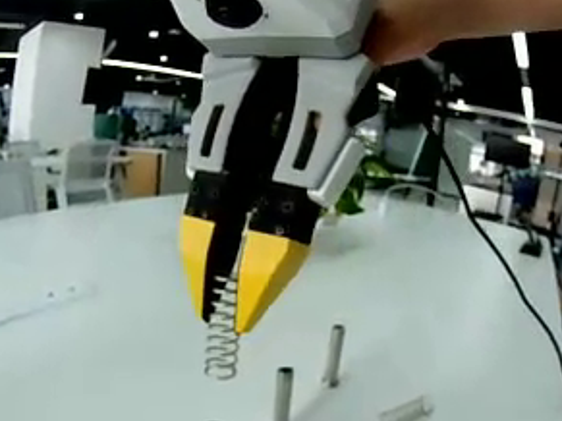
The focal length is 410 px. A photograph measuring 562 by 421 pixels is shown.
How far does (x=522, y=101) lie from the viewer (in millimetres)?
5329

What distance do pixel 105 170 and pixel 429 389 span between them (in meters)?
3.197

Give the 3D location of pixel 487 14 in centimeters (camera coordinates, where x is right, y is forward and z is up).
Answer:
(11.1, 19.5, 11.9)

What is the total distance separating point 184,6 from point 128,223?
82.1cm

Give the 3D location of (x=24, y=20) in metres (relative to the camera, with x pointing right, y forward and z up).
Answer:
(-3.656, 4.579, 2.918)

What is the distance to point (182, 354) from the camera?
37.0cm

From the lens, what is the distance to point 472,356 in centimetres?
41.7

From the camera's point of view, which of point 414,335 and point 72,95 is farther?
point 72,95

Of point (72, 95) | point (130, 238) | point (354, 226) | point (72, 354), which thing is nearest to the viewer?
point (72, 354)

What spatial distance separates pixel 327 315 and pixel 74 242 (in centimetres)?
51.2

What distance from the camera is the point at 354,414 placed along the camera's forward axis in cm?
30.1

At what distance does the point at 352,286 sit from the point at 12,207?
36.20 inches

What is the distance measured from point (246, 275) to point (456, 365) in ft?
1.086

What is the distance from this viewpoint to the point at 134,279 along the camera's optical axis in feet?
1.834

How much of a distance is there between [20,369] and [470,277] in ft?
2.537

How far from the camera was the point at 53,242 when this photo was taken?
707 millimetres

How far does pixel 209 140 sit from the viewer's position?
192mm

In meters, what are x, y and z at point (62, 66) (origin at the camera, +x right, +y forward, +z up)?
(-3.077, 5.007, 2.176)

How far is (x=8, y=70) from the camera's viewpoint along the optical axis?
511.7 centimetres

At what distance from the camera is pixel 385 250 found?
885mm

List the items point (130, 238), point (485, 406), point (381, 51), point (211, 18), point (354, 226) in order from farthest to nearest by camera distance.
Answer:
point (354, 226) → point (130, 238) → point (485, 406) → point (381, 51) → point (211, 18)

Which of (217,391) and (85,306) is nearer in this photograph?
(217,391)

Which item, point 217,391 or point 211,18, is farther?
point 217,391
